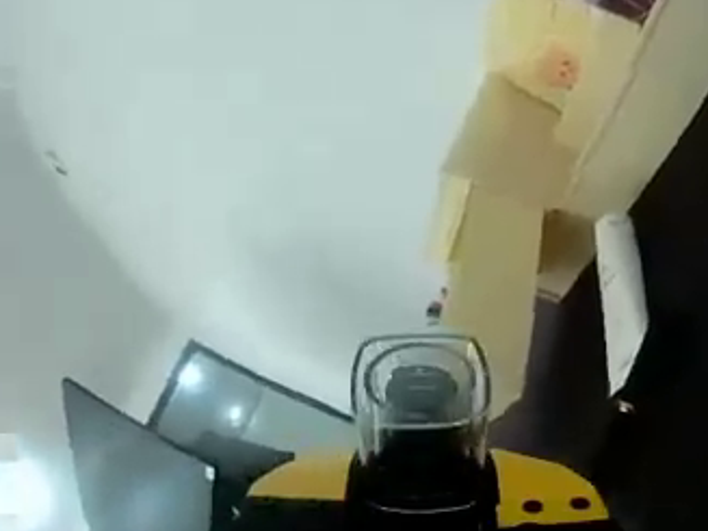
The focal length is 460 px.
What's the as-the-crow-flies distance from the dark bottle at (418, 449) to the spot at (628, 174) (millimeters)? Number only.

266

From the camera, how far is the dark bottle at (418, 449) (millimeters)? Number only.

93

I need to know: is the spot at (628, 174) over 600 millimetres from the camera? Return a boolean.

False

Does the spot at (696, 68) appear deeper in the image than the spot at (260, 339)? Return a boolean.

False

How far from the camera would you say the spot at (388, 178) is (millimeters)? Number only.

723

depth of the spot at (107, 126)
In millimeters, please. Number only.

991

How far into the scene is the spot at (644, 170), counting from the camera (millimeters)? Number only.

258

